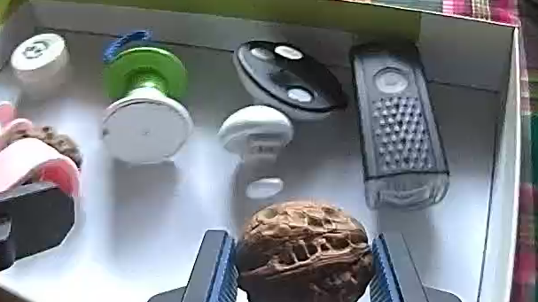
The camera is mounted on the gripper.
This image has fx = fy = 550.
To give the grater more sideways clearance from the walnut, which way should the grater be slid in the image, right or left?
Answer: Right
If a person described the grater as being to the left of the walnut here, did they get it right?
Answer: No
